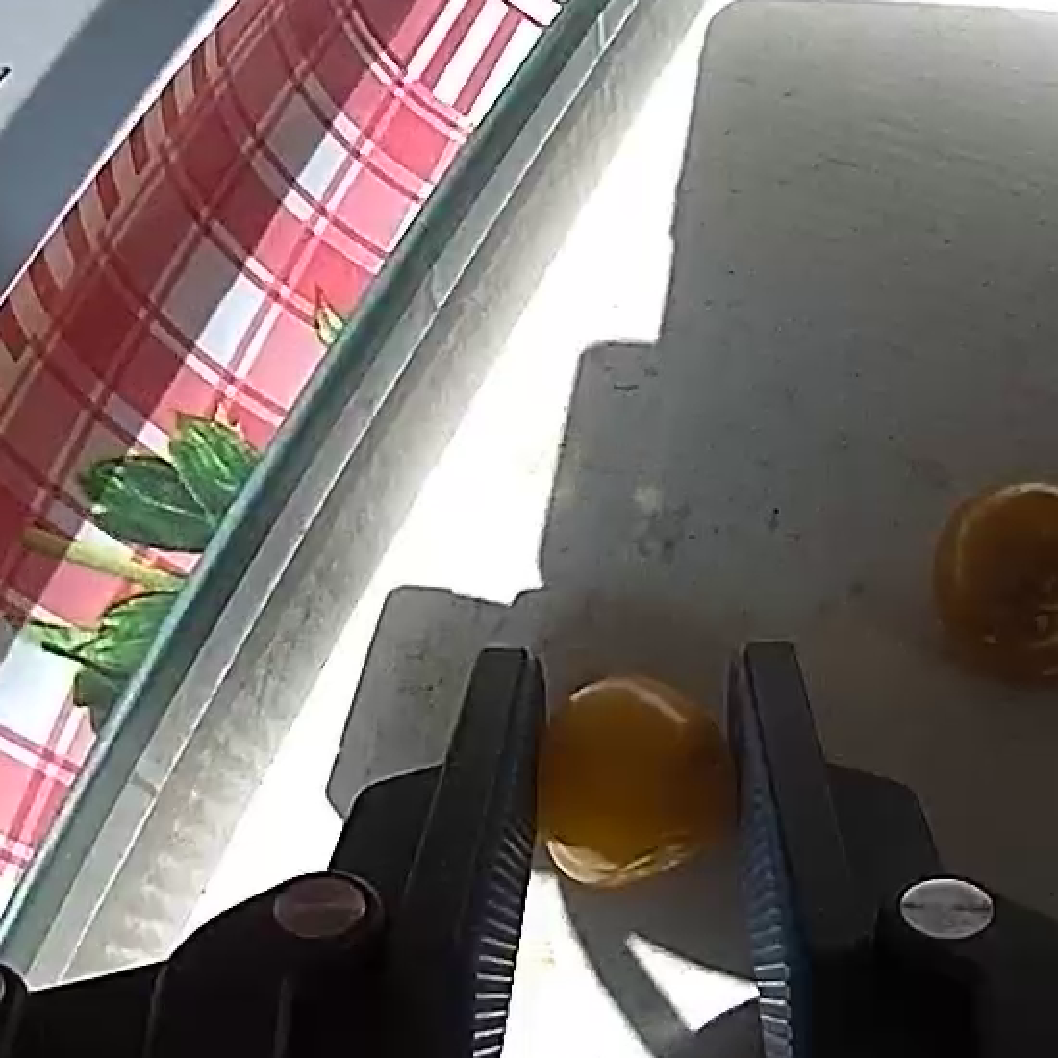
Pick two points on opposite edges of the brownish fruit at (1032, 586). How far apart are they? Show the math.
True span ≈ 2.1 cm
Opposite edges: (1023, 681), (1042, 482)
Apparent span = sqrt((1042 - 1023)^2 + (681 - 482)^2) = 200 px
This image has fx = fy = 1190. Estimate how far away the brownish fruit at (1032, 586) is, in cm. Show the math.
Depth = focal length * true span / apparent span = 1190 * 2.1 / 200 = 12.5 cm
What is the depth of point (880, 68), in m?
0.181
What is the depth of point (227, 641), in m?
0.110
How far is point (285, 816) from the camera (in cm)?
12.2
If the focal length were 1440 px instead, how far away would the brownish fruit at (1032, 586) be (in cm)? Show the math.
Depth = focal length * true span / apparent span = 1440 * 2.1 / 200 = 15.1 cm
